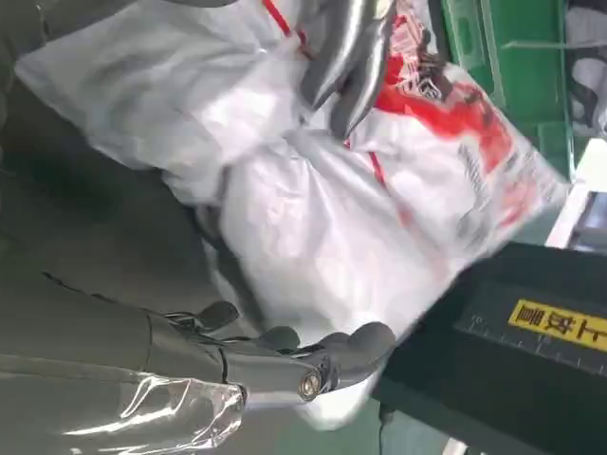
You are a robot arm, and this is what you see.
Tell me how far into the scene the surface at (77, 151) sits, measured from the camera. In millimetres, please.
180
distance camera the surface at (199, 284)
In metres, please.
0.237
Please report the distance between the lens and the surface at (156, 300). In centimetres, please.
22.0
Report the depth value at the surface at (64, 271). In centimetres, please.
18.6
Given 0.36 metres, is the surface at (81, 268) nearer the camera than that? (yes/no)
yes
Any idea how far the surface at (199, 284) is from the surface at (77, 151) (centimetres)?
9.8
